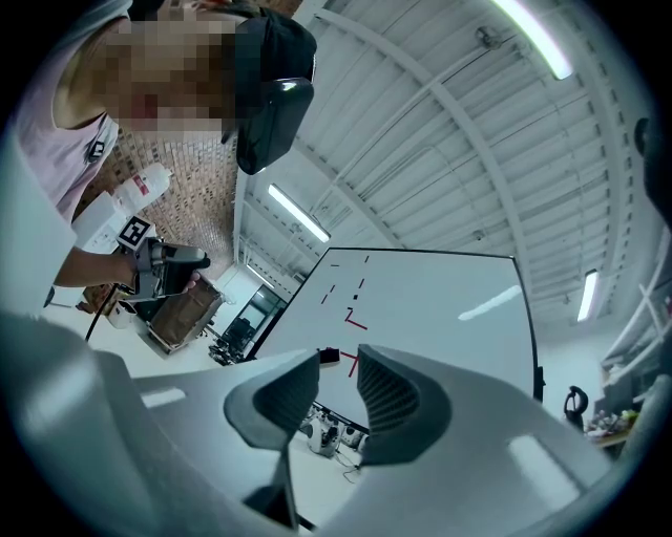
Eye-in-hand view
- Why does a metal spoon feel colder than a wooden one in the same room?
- Metal conducts heat away from your hand faster than wood does.
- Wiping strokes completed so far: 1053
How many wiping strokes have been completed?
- 1053 strokes
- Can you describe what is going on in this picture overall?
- A wide fisheye view looks past two dark gripper jaws toward a large board in an indoor workspace with a white beamed ceiling and strip lights. A person in a dark cap stands at the left, near a brick-patterned wall, with a hand on a handheld device. Various pieces of equipment are visible in the background.
- whether the spot at pixel 216,240 is farther from the viewer than the whiteboard near 441,315
- yes
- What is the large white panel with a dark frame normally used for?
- It is normally used for writing or drawing on with markers that can be wiped off.
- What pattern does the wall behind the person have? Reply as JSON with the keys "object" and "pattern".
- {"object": "wall", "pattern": "brick"}
- How far off is the spot at pixel 249,329 from whoever took this picture?
- 5.07 meters
